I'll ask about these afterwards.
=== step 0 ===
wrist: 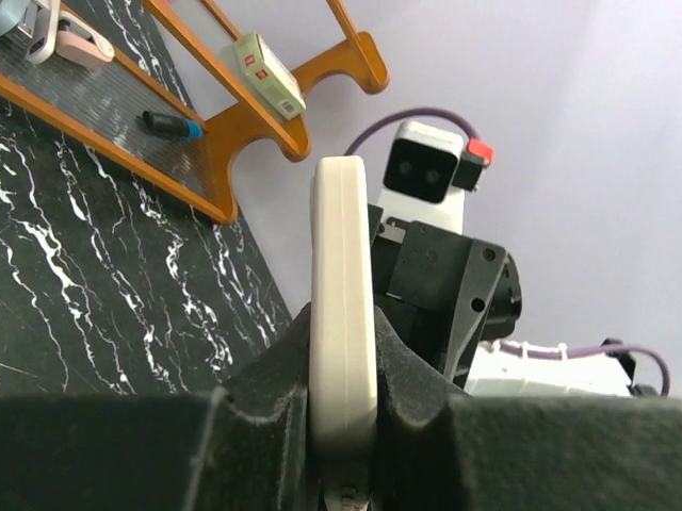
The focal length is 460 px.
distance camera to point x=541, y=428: 3.3 cm
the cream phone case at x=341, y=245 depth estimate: 9.8 cm
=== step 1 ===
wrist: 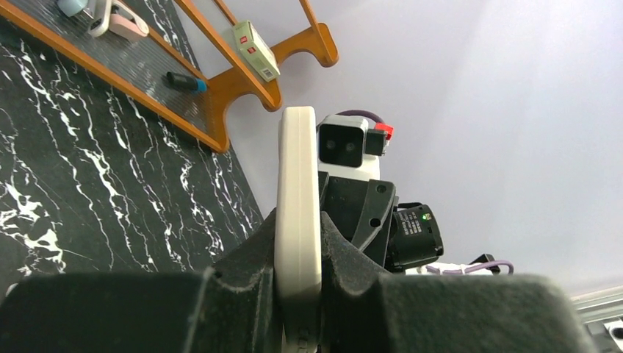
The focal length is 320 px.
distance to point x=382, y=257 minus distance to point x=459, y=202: -46.9 cm
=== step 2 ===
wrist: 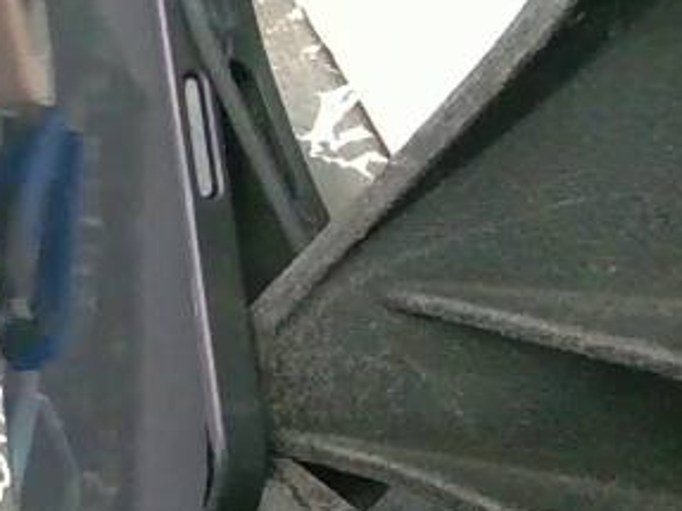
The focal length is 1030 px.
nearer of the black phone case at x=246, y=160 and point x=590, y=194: point x=590, y=194
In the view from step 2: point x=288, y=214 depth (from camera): 13.7 cm
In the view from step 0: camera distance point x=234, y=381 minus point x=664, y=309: -59.4 cm
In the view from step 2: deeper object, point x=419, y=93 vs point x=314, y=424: point x=419, y=93
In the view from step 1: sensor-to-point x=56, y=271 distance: 29.0 cm
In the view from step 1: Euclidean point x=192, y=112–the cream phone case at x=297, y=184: 58.0 cm
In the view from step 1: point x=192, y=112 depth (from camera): 61.6 cm
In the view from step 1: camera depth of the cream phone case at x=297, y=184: 9.4 cm
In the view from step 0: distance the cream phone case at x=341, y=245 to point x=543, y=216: 68.0 cm
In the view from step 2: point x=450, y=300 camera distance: 11.7 cm
